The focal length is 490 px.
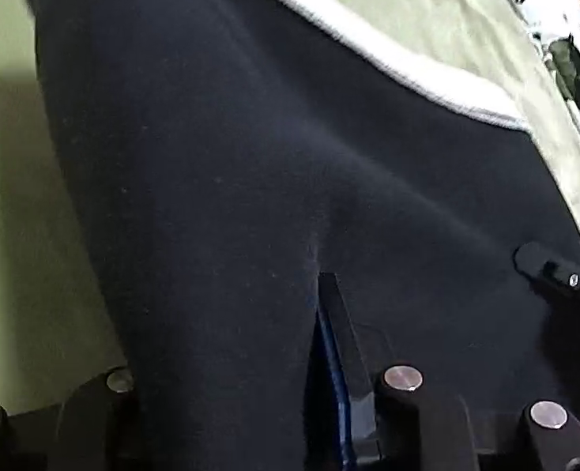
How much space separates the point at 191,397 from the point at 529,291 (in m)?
0.249

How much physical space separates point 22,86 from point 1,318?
10.6cm

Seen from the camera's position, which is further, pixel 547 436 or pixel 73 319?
pixel 73 319

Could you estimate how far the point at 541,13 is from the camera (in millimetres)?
923

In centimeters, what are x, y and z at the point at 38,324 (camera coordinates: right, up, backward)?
(-9.3, -3.6, -16.5)

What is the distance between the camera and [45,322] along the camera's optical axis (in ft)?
0.548

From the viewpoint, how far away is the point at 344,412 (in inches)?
3.20

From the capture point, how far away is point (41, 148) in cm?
18.9

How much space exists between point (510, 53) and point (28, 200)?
77.6 centimetres

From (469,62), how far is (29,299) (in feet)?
1.835

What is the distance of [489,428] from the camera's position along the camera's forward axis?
76mm

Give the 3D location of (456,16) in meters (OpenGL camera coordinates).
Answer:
(0.235, 0.292, -0.595)

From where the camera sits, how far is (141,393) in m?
0.086

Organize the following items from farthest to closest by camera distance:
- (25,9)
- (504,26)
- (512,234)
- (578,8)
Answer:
1. (578,8)
2. (504,26)
3. (512,234)
4. (25,9)

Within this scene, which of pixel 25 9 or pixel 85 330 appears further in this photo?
pixel 25 9

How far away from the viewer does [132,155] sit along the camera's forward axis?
10.4cm

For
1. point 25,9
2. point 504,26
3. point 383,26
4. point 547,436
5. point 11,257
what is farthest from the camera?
point 504,26

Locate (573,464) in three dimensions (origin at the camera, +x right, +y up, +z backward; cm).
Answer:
(4.6, -3.9, -6.3)

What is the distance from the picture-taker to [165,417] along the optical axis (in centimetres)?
8.2

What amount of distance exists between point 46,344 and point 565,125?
2.902 ft

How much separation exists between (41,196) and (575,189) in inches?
28.33

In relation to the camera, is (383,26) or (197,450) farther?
(383,26)

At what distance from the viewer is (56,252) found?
18.0 centimetres
